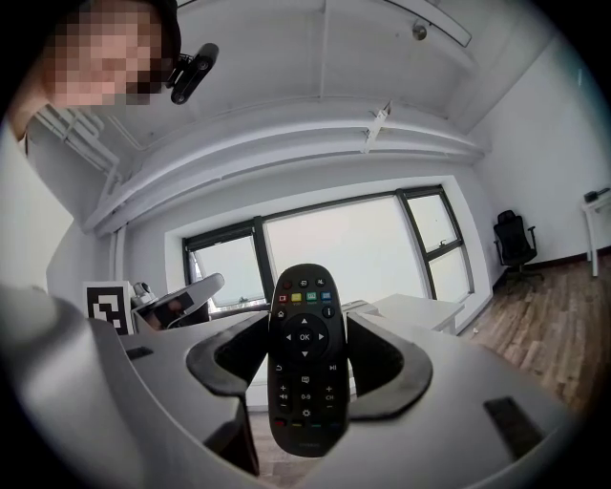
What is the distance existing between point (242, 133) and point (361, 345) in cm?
104.4

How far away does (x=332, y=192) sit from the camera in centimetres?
128.1

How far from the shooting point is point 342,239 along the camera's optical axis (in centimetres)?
145.5

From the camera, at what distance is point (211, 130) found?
25.97 inches

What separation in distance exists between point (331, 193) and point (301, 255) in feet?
2.186

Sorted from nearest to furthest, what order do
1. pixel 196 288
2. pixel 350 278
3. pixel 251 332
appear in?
1. pixel 251 332
2. pixel 196 288
3. pixel 350 278

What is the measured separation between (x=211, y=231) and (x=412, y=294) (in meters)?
2.311

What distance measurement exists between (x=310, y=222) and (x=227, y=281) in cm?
112.3

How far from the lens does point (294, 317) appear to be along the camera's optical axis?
0.100 metres

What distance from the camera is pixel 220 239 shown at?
1.362 metres

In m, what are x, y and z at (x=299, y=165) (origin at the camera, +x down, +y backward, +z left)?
(-0.678, -1.167, 0.062)

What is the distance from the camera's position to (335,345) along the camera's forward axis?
91 millimetres

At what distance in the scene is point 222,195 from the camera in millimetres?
1152

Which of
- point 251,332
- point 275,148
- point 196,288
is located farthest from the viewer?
point 275,148

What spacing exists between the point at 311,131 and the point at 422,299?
134.6cm

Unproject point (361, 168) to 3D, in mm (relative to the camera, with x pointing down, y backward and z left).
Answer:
(-721, -1249, -529)

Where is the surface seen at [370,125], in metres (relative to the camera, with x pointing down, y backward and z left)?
(-0.838, -0.806, -0.459)

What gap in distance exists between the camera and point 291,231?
1460 mm

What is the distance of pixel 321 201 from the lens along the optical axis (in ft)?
4.696

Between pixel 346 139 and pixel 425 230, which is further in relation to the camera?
pixel 425 230

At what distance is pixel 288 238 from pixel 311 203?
420 millimetres

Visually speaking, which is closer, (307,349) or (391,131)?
(307,349)
